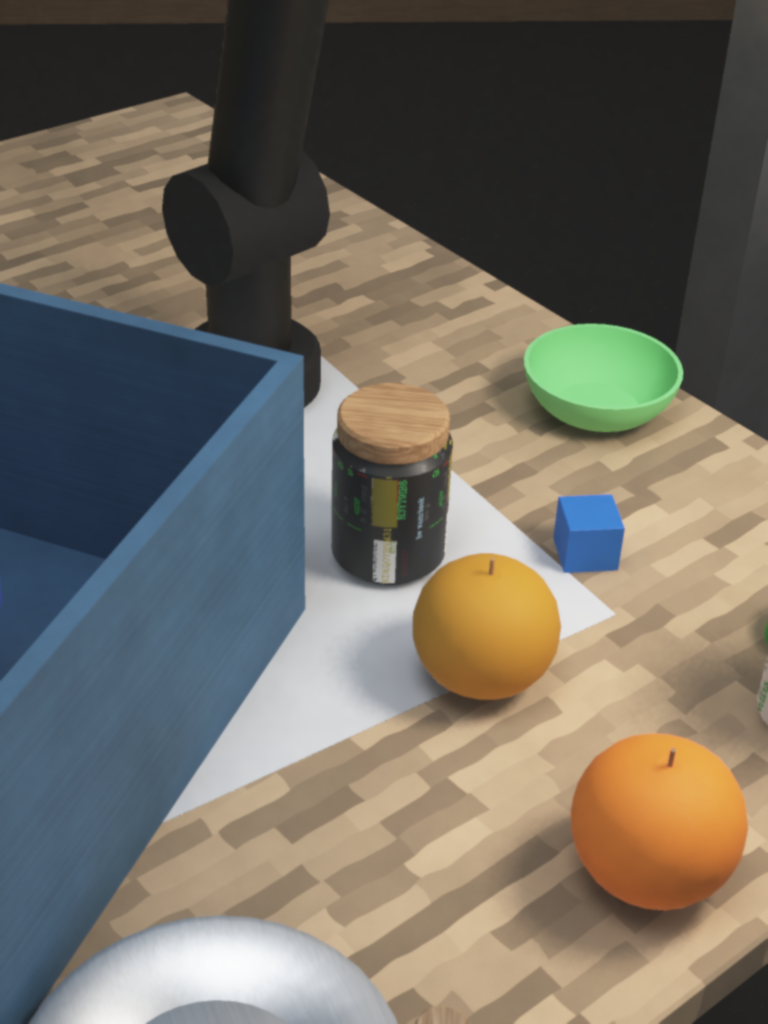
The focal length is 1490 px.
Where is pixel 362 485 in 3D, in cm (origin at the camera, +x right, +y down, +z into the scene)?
(-1.2, -1.5, 82.3)

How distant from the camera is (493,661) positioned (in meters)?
0.755

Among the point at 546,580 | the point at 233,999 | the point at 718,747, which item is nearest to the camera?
the point at 233,999

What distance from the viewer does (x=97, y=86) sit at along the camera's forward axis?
3.197 metres

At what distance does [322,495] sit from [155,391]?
0.180 metres

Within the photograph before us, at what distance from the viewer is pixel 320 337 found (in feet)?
3.562

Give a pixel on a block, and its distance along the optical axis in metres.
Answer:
(588, 533), 0.865 metres

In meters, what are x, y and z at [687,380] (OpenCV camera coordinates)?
(0.326, -0.141, 1.602)

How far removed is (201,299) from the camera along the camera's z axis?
1124mm

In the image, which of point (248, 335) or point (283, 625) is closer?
point (283, 625)

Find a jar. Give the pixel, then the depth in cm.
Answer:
[390, 483], 81.7 cm

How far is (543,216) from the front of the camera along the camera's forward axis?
9.097ft

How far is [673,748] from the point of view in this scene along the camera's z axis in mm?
660

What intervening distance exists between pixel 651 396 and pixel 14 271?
1.633ft

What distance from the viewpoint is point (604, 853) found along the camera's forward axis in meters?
0.662

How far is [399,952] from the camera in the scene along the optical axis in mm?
672

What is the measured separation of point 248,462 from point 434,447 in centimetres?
13.9

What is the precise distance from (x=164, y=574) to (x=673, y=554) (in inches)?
14.42
